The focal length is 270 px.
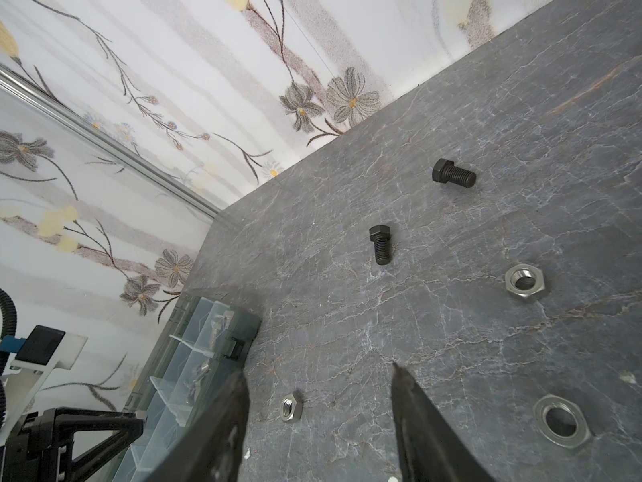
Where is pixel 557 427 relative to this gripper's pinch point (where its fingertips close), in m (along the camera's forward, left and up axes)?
(0.071, -0.143, -0.057)

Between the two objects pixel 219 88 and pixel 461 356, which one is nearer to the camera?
pixel 461 356

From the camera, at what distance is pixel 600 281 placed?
7.20 inches

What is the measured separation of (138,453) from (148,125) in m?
0.647

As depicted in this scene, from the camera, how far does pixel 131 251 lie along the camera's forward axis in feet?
2.426

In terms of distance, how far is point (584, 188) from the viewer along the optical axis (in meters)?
0.213

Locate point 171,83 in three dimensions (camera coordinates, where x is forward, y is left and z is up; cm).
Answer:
(56.9, 32.0, 31.7)

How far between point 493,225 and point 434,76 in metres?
0.282

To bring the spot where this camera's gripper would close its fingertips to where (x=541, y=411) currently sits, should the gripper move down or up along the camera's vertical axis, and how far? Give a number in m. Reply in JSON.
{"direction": "down", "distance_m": 0.052}

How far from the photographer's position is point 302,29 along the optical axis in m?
0.442

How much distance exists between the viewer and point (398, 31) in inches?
16.34

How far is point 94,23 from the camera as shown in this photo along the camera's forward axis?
497mm

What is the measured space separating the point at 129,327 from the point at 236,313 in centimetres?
49.2

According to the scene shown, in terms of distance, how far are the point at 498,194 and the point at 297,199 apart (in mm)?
354

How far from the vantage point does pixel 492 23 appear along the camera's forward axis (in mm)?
381

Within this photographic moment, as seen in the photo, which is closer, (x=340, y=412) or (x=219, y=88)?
(x=340, y=412)

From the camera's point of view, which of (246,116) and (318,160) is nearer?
(318,160)

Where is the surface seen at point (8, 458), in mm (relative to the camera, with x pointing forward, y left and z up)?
(225, 254, -165)

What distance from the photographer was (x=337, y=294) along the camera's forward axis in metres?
0.343

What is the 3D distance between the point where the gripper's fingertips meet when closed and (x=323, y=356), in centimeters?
23.0

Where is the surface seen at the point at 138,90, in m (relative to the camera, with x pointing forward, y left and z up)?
(0.598, 0.412, 0.318)

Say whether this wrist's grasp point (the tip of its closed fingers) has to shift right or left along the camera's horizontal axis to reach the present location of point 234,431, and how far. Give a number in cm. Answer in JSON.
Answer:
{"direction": "left", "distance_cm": 2.4}

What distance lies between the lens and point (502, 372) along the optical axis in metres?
0.197

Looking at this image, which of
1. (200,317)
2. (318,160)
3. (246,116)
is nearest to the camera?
(200,317)

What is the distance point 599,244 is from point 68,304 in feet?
2.973

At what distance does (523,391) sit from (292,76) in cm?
53.6

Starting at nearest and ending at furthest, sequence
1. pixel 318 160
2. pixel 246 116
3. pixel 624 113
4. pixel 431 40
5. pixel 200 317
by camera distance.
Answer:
pixel 624 113, pixel 431 40, pixel 200 317, pixel 318 160, pixel 246 116
